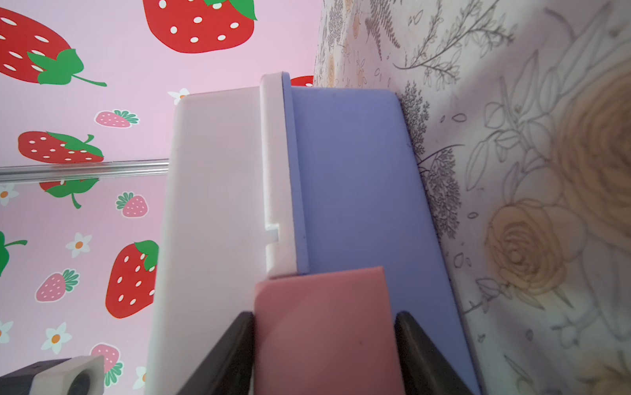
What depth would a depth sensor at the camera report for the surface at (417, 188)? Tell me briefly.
134mm or so.
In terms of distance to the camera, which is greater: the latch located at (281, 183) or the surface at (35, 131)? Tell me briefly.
The surface at (35, 131), it's more distant.
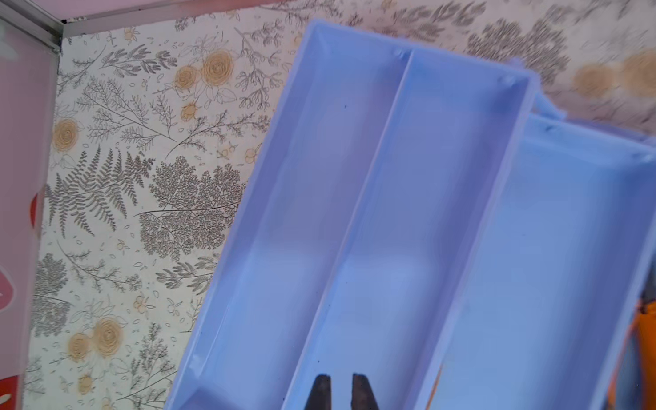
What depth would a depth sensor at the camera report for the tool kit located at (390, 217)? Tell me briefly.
166mm or so.
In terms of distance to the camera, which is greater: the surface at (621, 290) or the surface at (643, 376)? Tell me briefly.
The surface at (643, 376), it's more distant.
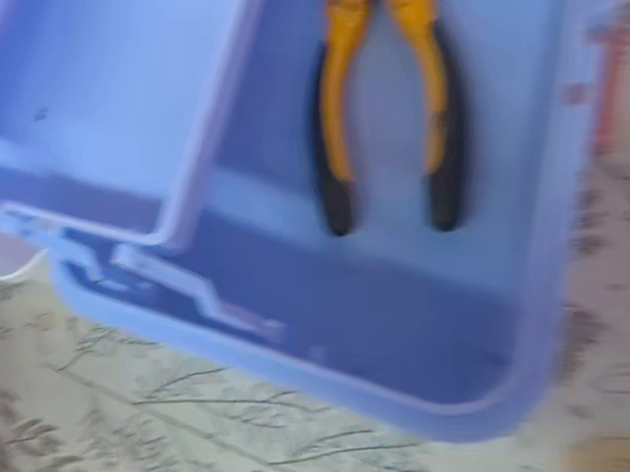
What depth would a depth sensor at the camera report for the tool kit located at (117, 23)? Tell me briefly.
225mm or so.
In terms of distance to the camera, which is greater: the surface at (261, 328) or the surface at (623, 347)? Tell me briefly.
The surface at (623, 347), it's more distant.
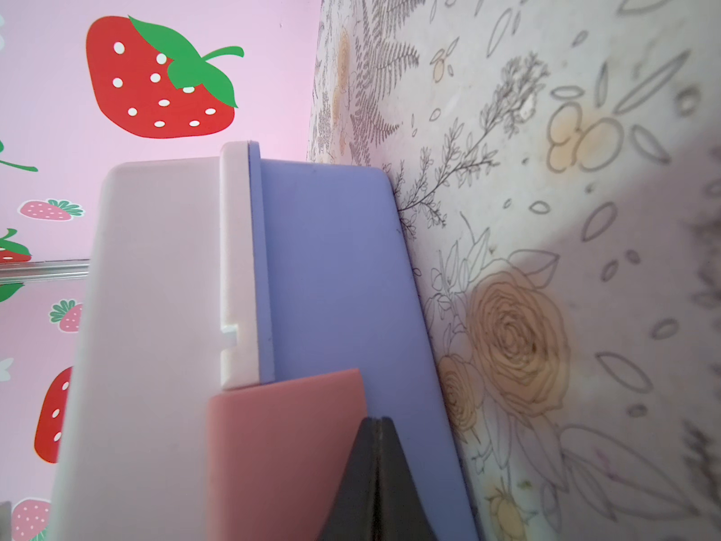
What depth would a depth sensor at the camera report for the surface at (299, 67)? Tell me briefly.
404mm or so.
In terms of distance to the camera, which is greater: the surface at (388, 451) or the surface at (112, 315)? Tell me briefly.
The surface at (112, 315), it's more distant.
